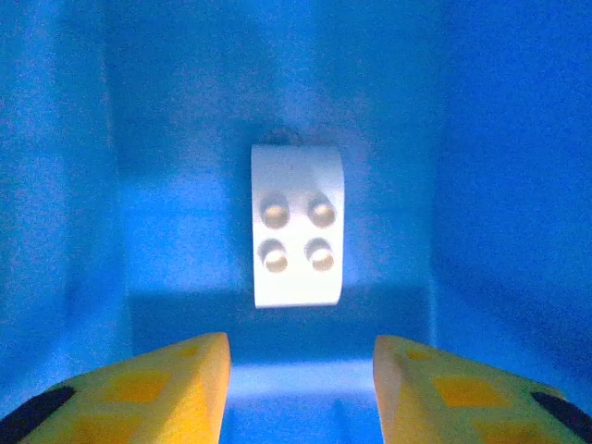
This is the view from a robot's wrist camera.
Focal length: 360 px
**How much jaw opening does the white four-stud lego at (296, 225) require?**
Maybe 31 millimeters.

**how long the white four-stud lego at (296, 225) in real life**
58 millimeters.

